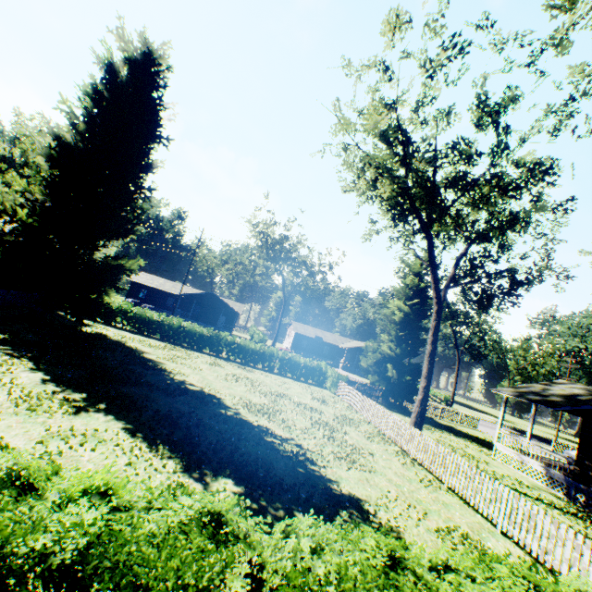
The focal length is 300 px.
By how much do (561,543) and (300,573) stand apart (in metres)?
9.21

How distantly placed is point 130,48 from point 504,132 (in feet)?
73.9

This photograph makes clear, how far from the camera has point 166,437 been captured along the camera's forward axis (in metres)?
8.84

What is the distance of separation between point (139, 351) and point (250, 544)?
713 inches

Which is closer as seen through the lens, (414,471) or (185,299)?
(414,471)

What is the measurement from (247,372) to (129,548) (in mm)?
21394

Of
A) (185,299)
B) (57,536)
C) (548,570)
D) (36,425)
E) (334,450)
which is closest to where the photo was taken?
(57,536)

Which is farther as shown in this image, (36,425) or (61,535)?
(36,425)

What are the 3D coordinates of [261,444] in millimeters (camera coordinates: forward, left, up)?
(10359, 1214, -5196)

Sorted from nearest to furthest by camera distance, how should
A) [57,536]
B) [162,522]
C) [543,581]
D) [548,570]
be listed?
[57,536] → [162,522] → [543,581] → [548,570]

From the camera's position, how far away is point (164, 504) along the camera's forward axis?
3.42 metres

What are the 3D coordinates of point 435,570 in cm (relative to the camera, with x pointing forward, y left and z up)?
(394, -185, -365)

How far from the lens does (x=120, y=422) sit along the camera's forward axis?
349 inches

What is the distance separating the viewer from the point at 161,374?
50.6ft

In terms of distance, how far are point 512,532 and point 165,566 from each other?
36.1 feet

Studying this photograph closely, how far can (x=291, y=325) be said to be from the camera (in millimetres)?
69312

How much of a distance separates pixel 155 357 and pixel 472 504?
57.9 ft

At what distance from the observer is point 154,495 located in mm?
3514

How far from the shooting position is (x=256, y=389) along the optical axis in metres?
18.6

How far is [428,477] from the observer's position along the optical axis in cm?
1238

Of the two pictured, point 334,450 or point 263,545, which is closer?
point 263,545

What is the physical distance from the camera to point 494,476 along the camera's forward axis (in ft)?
51.2

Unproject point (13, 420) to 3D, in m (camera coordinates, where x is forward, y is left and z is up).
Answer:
(7.25, 6.92, -3.05)
